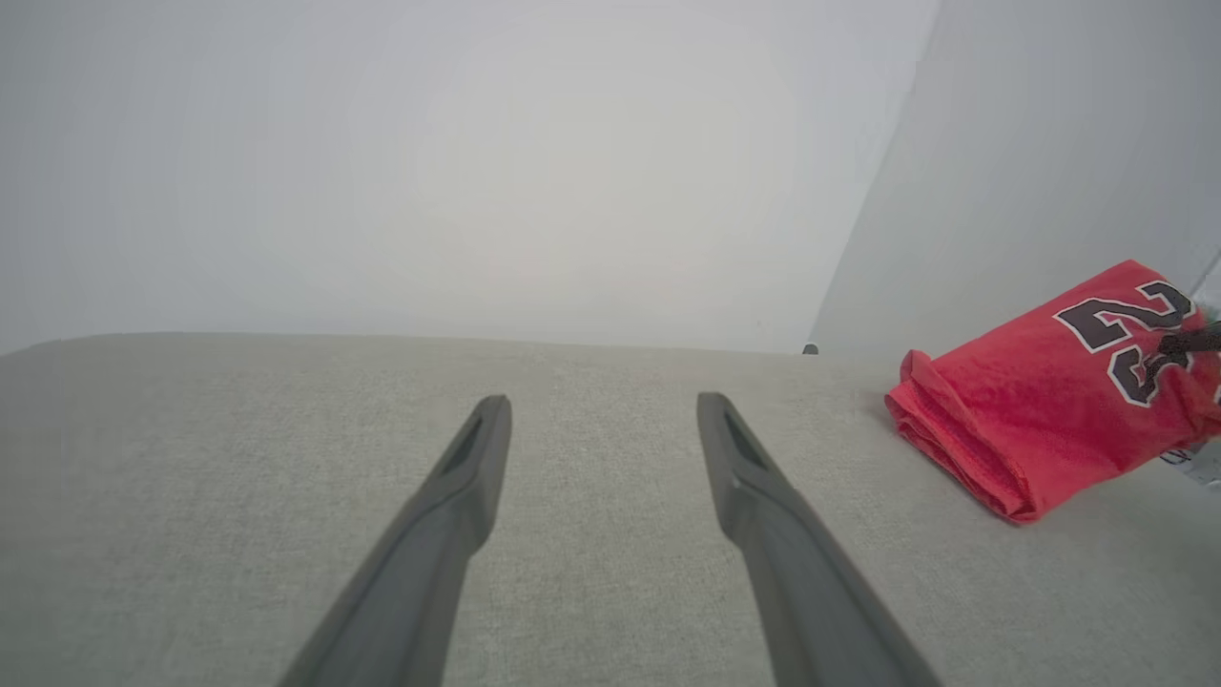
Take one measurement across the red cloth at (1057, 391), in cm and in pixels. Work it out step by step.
Actual size: about 12.4 cm
Opposite edges: (1025, 315), (1096, 482)
Size in the image = sqrt((1096 - 1025)^2 + (482 - 315)^2) = 181 px
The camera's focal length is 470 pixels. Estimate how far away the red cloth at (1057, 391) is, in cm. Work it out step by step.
Depth = focal length * actual size / size in the image = 470 * 12.4 / 181 = 32.2 cm
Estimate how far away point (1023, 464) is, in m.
0.309
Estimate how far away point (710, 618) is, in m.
0.208
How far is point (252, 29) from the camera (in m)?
0.426
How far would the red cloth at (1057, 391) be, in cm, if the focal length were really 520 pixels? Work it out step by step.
Depth = focal length * actual size / size in the image = 520 * 12.4 / 181 = 35.6 cm
